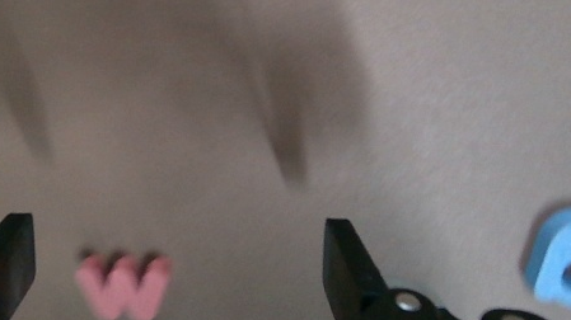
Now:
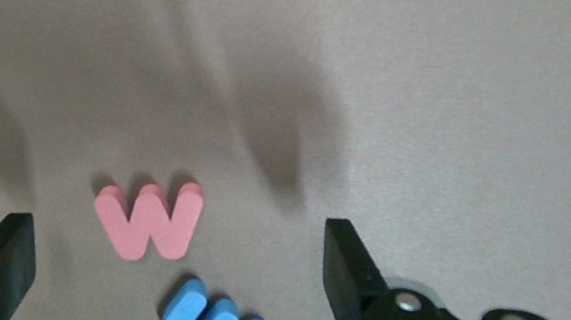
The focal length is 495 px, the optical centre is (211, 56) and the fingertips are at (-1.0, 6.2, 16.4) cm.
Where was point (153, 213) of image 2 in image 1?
[124, 286]
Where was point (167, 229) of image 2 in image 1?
[136, 299]
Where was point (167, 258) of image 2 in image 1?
out of view
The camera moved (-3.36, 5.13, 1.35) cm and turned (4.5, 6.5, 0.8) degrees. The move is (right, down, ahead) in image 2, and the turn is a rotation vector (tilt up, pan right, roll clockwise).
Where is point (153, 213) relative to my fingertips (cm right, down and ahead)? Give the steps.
Match in image 1: (124, 286)
Lens distortion: small
Without the rotation = (124, 286) rotated by (-4.5, -6.5, -0.8) degrees = (63, 344)
Disparity in y = 344 − 213 = 131 px
Pixels from centre = 344 − 56 = 288 px
Depth = (focal length × move down − pixels from centre × move ahead) / disparity = (495 × 5.13 − 288 × 1.35) / 131 = (2539.35 − 388.8) / 131 = 2150.55 / 131 = 16.4 cm
Right of the camera = (x − centre x) × depth / focal length = (153 − 211) × 16.4 / 495 = -1.9 cm
Down from the camera = (y − centre y) × depth / focal length = (213 − 56) × 16.4 / 495 = 5.2 cm
Offset = (right, down, depth) − fingertips = (-1.9, 5.2, 16.4) − (-1.0, 6.2, 16.4) = (-0.9, -1.0, 0.0) cm
Between the fingers? yes
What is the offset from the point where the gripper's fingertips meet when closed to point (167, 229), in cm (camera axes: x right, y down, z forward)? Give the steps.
Match in image 1: (136, 299)
Lens distortion: small
Without the rotation = (136, 299) rotated by (-4.5, -6.5, -0.8) degrees = (77, 358)
Disparity in y = 358 − 229 = 129 px
Pixels from centre = 358 − 56 = 302 px
Depth = (focal length × move down − pixels from centre × move ahead) / disparity = (495 × 5.13 − 302 × 1.35) / 129 = (2539.35 − 407.7) / 129 = 2131.65 / 129 = 16.5 cm
Right of the camera = (x − centre x) × depth / focal length = (167 − 211) × 16.5 / 495 = -1.5 cm
Down from the camera = (y − centre y) × depth / focal length = (229 − 56) × 16.5 / 495 = 5.8 cm
Offset = (right, down, depth) − fingertips = (-1.5, 5.8, 16.5) − (-1.0, 6.2, 16.4) = (-0.5, -0.4, 0.1) cm
Between the fingers? yes
